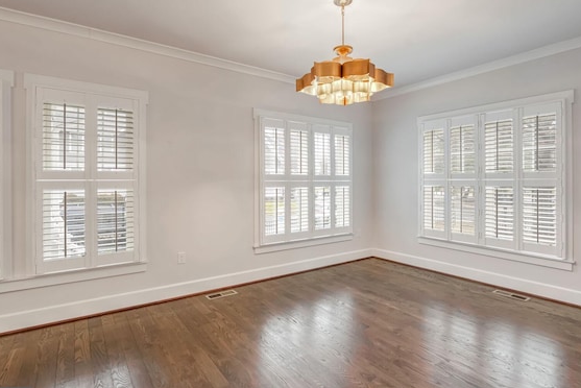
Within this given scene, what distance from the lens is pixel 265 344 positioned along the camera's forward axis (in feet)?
8.43

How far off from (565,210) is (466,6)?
2.39 m

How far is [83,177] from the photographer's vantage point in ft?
9.87

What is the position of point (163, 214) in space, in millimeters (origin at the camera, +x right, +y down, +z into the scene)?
(-1383, 218, 3471)

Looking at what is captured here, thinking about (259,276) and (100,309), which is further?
(259,276)

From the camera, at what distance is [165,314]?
3175mm

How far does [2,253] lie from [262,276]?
2.61 m

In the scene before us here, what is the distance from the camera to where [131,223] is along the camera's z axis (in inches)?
129

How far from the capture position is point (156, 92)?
11.2ft

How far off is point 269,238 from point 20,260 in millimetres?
2514

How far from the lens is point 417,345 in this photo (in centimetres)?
253

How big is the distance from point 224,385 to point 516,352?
7.17 ft

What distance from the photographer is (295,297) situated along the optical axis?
142 inches

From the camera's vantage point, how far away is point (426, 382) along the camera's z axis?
207 cm

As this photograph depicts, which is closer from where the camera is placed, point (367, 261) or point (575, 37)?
point (575, 37)

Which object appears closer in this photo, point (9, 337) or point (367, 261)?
point (9, 337)

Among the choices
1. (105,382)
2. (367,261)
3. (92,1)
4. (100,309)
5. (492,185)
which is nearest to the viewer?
(105,382)

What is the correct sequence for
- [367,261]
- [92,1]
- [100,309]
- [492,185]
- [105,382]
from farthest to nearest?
1. [367,261]
2. [492,185]
3. [100,309]
4. [92,1]
5. [105,382]

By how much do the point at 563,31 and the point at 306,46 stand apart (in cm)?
255

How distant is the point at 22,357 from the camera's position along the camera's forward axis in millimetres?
2399

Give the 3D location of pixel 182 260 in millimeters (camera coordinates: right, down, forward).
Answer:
(-1224, 745, 3612)

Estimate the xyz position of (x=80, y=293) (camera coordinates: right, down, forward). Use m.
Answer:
(-2.01, 0.95, 3.08)

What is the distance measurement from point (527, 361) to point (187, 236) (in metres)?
3.27
